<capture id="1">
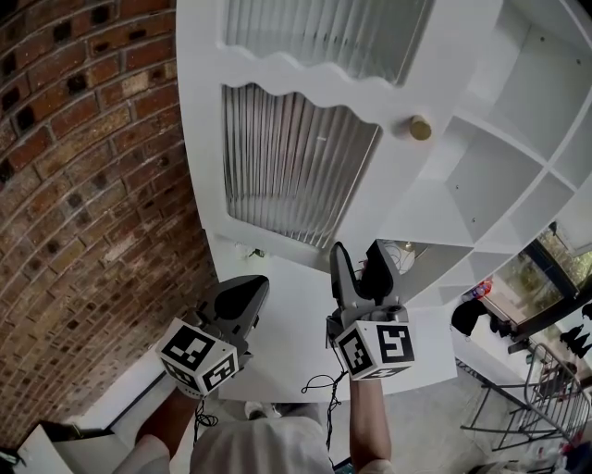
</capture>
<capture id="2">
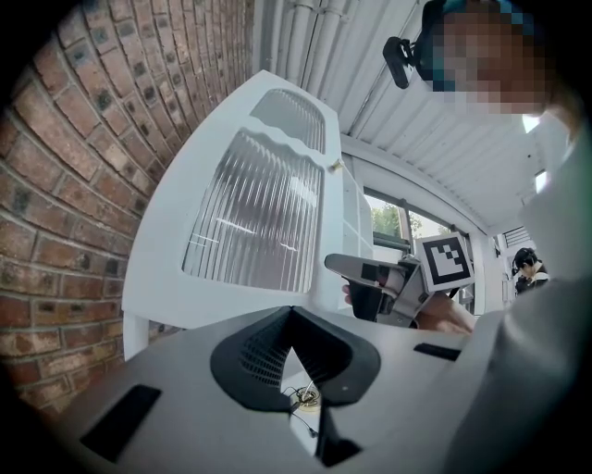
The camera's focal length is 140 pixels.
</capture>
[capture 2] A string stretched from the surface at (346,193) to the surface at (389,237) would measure 121.6 centimetres.
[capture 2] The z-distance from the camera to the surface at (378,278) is 15.3 centimetres.
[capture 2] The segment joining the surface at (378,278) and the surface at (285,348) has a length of 13.2 centimetres.
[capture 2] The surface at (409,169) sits 142.7 centimetres from the camera.
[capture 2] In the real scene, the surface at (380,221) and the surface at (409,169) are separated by 81.2 centimetres, point to point.
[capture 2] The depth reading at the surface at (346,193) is 76.8 centimetres.
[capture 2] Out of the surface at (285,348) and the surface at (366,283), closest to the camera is the surface at (285,348).
